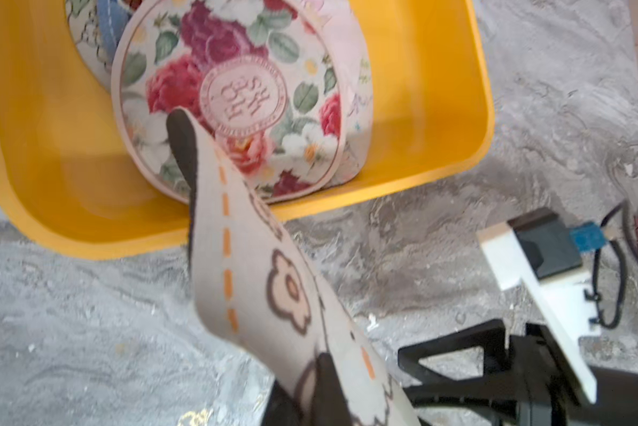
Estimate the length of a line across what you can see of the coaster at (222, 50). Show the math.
Actual size ≈ 17.1 cm
Edges: (111, 86), (338, 86)
Size in pixels = 338 - 111 = 227 px
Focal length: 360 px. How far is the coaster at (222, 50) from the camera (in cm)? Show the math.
Depth = focal length · actual size / size in pixels = 360 · 17.1 / 227 = 27.1 cm
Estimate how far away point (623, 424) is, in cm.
17.6
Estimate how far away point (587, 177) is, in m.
0.460
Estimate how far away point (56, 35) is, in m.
0.245
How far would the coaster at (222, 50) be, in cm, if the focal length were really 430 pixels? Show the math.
Depth = focal length · actual size / size in pixels = 430 · 17.1 / 227 = 32.4 cm
